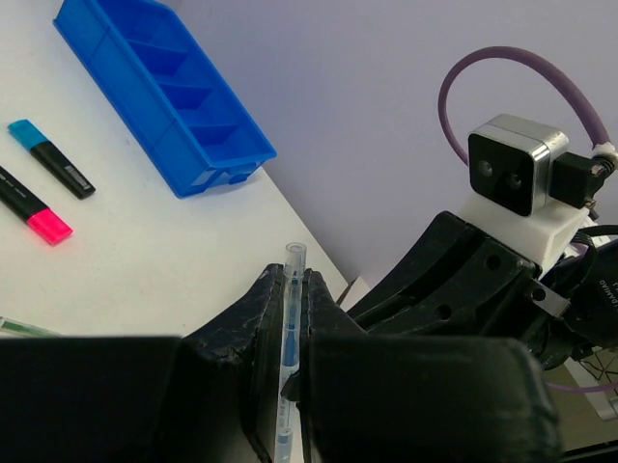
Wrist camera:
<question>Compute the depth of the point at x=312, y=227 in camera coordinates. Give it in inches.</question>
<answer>approximately 33.2 inches</answer>
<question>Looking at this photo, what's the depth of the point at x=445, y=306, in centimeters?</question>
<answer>approximately 17.8 centimeters</answer>
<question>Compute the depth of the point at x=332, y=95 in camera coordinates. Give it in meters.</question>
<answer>approximately 0.743 meters</answer>
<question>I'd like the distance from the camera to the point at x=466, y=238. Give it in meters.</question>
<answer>approximately 0.195 meters</answer>
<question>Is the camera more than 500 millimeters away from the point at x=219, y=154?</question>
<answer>yes</answer>
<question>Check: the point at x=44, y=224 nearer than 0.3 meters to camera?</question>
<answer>no</answer>
